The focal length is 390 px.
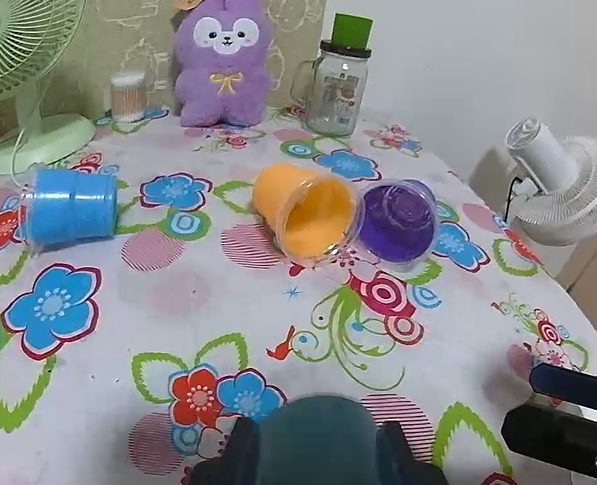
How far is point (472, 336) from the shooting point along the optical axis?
11.01 inches

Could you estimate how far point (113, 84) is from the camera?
0.509 m

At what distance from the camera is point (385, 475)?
0.296 feet

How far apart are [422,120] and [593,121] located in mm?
615

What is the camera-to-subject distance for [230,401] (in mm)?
210

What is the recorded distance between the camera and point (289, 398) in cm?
21.7

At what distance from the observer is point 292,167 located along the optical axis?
335 mm

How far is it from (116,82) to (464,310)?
55.0 centimetres

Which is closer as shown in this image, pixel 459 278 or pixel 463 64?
pixel 459 278

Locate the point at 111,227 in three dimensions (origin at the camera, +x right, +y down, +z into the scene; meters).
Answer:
(-0.157, -0.019, 0.304)

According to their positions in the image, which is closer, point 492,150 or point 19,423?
point 19,423

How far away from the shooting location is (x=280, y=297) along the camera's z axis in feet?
0.933

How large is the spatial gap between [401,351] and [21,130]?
0.546m

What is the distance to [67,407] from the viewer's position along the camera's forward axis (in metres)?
0.188

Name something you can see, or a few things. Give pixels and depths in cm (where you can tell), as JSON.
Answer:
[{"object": "purple plush toy", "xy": [223, 62], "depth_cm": 49.5}, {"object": "white fan", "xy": [564, 183], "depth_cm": 67.3}, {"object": "floral tablecloth", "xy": [185, 303], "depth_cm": 26.6}, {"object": "cotton swab tub", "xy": [128, 98], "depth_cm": 52.6}, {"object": "green fan", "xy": [2, 24]}, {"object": "glass jar", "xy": [337, 83]}]

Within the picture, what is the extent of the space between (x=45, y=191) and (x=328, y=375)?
25.9 centimetres

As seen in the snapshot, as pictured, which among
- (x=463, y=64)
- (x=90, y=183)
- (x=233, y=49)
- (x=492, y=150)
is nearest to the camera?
(x=90, y=183)

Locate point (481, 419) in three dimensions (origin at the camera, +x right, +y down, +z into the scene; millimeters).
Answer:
(123, 113, 218)
